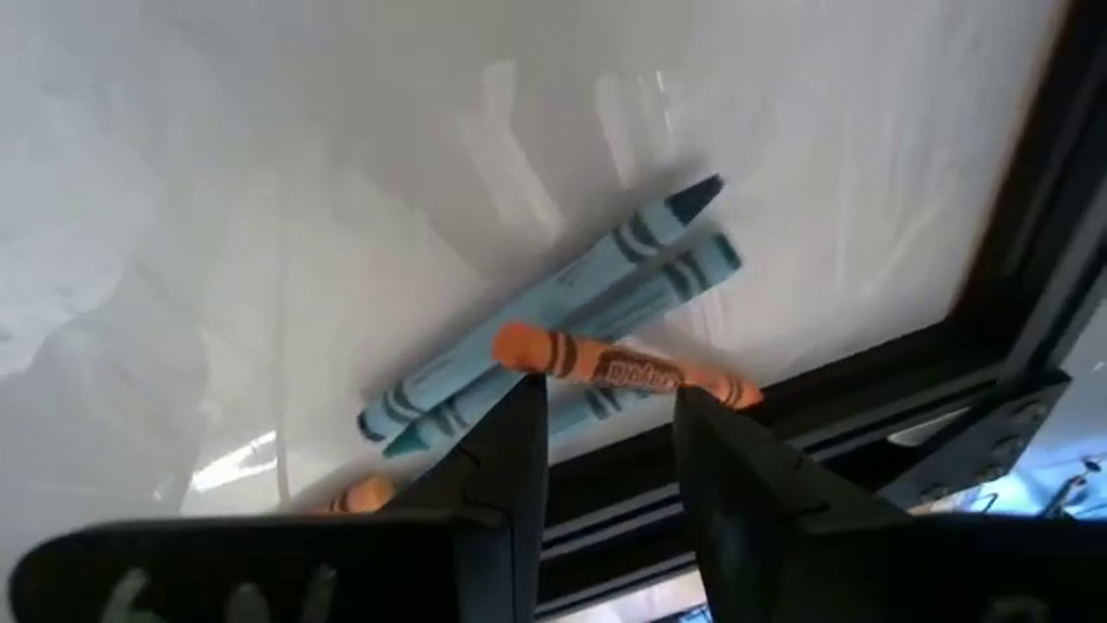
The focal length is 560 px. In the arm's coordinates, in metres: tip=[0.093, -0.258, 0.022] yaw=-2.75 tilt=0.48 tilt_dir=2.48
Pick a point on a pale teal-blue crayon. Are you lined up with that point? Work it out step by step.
Pale teal-blue crayon: pixel (556, 296)
Where the gripper would land: (589, 357)
Error right in the image ≈ -0.005 m
Error up in the image ≈ 0.013 m
Image right, in the arm's axes = (cos(yaw), sin(yaw)) = (cos(-2.75), sin(-2.75)) = (-0.924, -0.382)
Image up, in the arm's axes = (-sin(yaw), cos(yaw)) = (0.382, -0.924)
Move = error right × image right + error up × image up = -0.005 × (-0.924, -0.382) + 0.013 × (0.382, -0.924) = (0.010, -0.010) m
New position = tip + move = (0.093, -0.258) + (0.010, -0.010) = (0.103, -0.268) m
Length of the move = √(0.010² + (-0.010)²) = 0.014 m
Lined up (within 0.02 m)? 0.014 < 0.02, so yes
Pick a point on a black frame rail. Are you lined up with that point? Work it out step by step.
Black frame rail: pixel (971, 369)
Where the gripper would land: (589, 357)
Error right in the image ≈ 0.111 m
Error up in the image ≈ -0.031 m
Image right, in the arm's axes = (cos(yaw), sin(yaw)) = (cos(-2.75), sin(-2.75)) = (-0.924, -0.382)
Image up, in the arm's axes = (-sin(yaw), cos(yaw)) = (0.382, -0.924)
Move = error right × image right + error up × image up = 0.111 × (-0.924, -0.382) + (-0.031) × (0.382, -0.924) = (-0.114, -0.014) m
New position = tip + move = (0.093, -0.258) + (-0.114, -0.014) = (-0.021, -0.272) m
Length of the move = √((-0.114)² + (-0.014)²) = 0.115 m
Lined up (within 0.02 m)? 0.115 ≥ 0.02, so no
